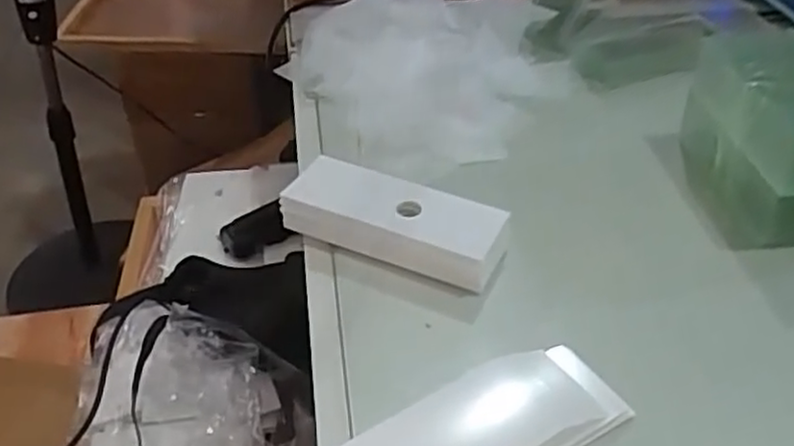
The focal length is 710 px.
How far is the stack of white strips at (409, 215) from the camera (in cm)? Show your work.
Endpoints: (289, 185), (502, 255)
Physical size ≈ 15.0 cm
Size in the image = √((502 − 289)² + (255 − 185)²) = 224 px
Depth = focal length × physical size / size in the image = 710 × 15.0 / 224 = 47.5 cm
